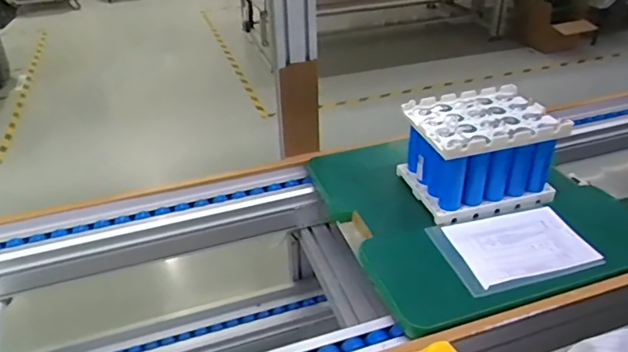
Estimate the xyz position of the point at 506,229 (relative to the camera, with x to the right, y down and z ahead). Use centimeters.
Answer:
(33.6, 9.4, 90.5)

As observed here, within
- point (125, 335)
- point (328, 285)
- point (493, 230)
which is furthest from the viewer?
point (125, 335)

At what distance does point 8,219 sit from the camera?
1.043 meters

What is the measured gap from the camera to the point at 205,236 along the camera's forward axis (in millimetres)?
1141

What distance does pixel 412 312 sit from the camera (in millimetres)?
766

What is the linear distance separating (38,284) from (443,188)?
82.8 centimetres

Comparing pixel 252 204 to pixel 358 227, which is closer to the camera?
pixel 358 227

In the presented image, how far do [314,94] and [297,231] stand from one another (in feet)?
1.029

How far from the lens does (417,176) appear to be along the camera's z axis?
102.2cm

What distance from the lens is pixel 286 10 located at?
1.064m

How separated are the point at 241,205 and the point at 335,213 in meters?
0.209

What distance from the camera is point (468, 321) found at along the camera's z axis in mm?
749

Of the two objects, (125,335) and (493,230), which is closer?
(493,230)

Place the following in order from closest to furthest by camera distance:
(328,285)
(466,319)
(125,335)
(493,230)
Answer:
(466,319) → (493,230) → (328,285) → (125,335)

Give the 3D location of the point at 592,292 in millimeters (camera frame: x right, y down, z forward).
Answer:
(425, 177, 788)

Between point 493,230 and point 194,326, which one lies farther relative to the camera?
point 194,326

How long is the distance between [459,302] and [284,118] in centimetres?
58.4

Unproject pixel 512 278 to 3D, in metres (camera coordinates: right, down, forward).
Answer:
(0.310, 0.160, 0.809)

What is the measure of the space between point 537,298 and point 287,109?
0.638 m

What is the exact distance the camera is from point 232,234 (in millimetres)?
1152

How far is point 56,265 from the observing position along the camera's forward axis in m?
1.045

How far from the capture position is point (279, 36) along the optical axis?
1095 mm

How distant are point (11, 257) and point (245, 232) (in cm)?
46.1
